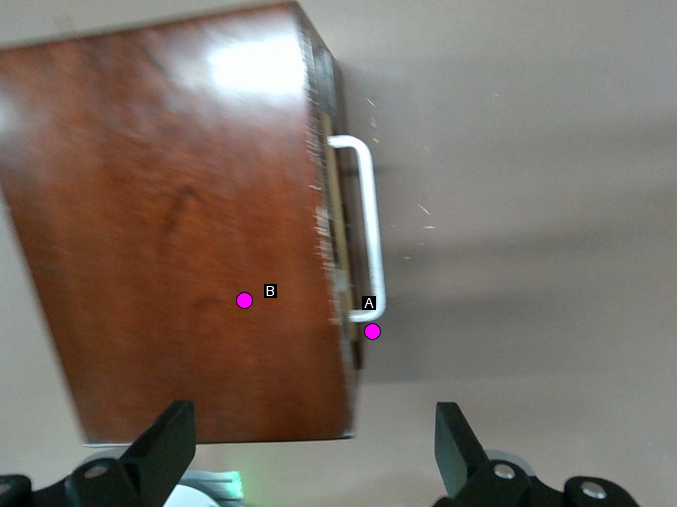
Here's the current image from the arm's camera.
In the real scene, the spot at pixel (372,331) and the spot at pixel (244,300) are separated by 0.260 meters, point to point.
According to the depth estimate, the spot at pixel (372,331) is 0.551 meters from the camera.
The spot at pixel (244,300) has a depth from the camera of 0.329 meters.
